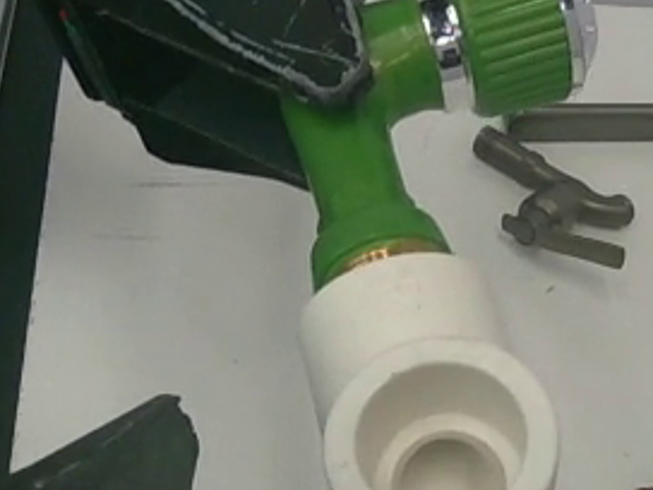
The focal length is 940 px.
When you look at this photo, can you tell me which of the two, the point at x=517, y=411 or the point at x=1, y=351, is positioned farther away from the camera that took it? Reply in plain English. It would be the point at x=1, y=351.
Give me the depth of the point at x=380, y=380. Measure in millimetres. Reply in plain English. Maybe 133 mm.
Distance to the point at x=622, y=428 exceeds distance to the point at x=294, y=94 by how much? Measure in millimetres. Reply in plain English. Looks like 262 mm.
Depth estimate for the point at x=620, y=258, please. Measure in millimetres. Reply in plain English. It's 480 mm away.
